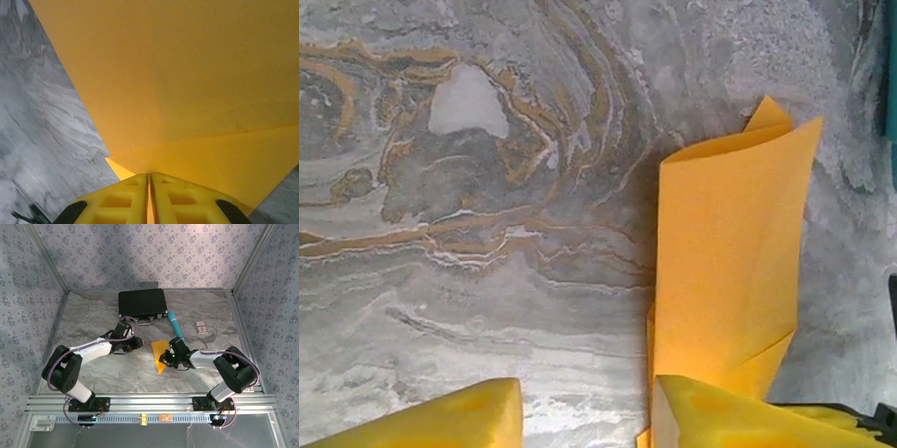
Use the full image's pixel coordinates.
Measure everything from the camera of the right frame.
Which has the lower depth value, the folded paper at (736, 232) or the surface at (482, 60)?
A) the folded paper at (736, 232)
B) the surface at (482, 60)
B
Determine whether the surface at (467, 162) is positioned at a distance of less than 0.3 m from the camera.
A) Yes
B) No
A
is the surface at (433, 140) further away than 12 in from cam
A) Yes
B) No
B
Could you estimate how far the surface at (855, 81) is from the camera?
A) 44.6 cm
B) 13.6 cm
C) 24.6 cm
C
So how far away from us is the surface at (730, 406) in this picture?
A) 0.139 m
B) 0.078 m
B
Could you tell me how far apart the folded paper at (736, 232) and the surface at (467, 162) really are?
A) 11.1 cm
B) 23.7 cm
A
